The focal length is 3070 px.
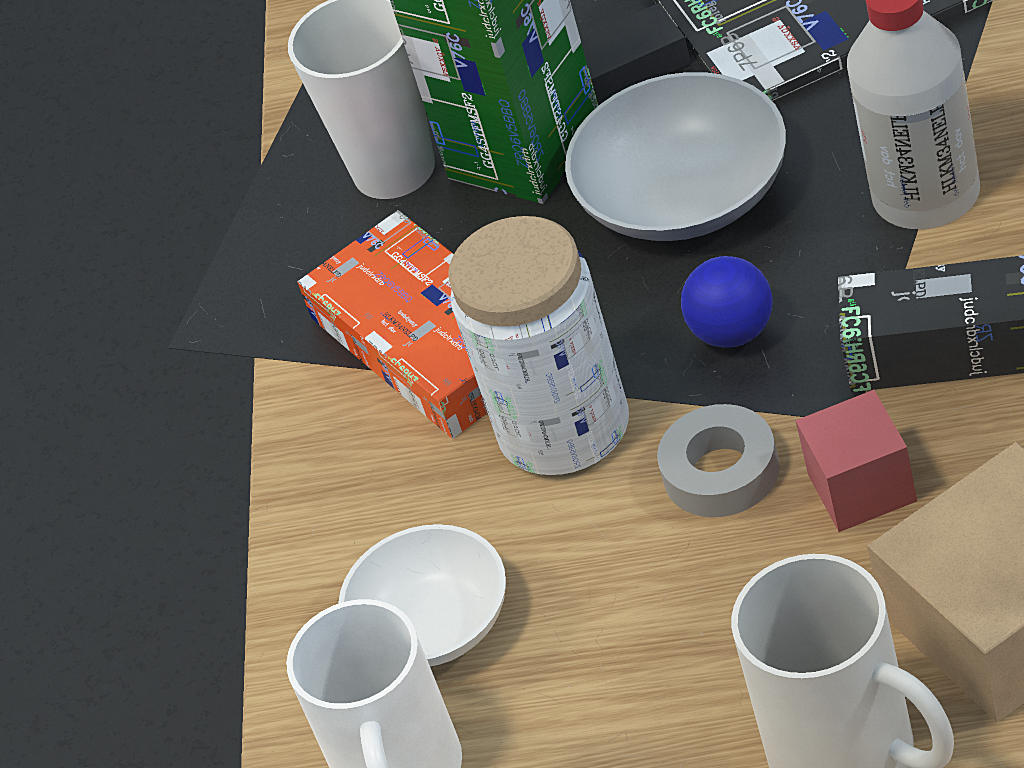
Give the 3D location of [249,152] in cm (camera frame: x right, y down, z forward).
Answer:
(-28.0, -24.7, 327.6)

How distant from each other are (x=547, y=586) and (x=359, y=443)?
0.162 metres

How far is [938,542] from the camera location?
60.09 inches

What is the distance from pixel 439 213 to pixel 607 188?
0.105 metres

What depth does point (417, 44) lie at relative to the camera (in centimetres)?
177.8

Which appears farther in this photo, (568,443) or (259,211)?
(259,211)

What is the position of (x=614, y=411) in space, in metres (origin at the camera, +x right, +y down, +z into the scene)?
(0.056, 0.015, 1.673)

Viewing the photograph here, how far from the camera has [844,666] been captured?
142.5cm

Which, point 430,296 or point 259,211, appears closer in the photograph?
point 430,296

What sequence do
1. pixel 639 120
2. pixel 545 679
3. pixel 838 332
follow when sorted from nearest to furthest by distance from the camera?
pixel 545 679 < pixel 838 332 < pixel 639 120

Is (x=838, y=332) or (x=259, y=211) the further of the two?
(x=259, y=211)

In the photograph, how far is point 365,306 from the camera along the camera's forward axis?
1.760m

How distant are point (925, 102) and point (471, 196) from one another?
1.004 ft

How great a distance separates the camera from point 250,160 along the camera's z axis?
326.8 cm

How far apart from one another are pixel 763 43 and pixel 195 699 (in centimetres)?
113.8

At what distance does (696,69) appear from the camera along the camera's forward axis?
188.3cm

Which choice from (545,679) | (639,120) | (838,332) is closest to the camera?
(545,679)

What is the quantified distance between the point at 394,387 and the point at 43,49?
5.956 feet

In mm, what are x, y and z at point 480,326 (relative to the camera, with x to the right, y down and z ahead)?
(-16, -30, 1607)

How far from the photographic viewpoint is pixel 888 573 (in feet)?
5.025

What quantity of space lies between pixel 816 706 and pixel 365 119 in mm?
530

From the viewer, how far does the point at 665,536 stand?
5.393 ft

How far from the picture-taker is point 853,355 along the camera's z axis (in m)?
1.659
